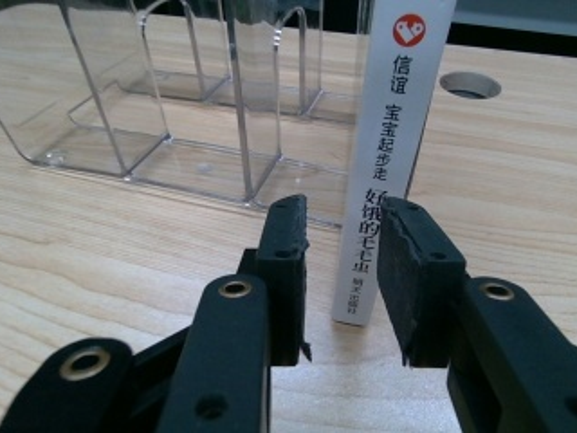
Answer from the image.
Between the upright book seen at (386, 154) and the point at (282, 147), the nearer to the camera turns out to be the upright book seen at (386, 154).
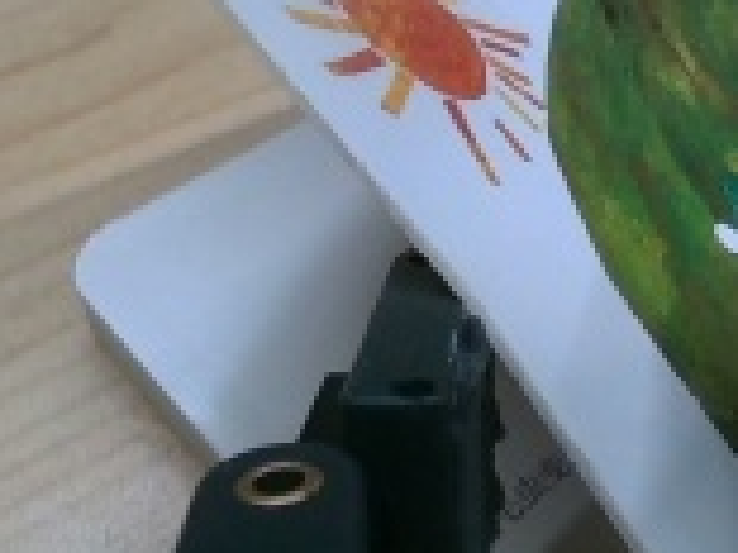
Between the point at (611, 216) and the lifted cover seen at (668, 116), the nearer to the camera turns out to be the point at (611, 216).
